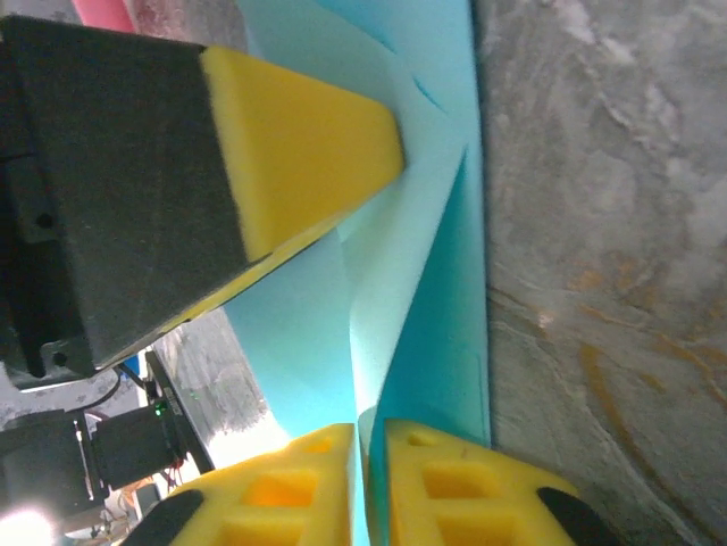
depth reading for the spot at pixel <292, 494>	72 mm
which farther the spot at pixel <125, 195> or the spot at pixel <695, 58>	the spot at pixel <125, 195>
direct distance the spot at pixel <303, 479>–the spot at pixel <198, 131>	58 mm
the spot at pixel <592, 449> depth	72 mm
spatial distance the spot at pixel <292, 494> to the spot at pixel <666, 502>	56 mm
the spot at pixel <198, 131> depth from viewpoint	71 mm
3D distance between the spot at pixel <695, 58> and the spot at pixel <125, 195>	82 mm
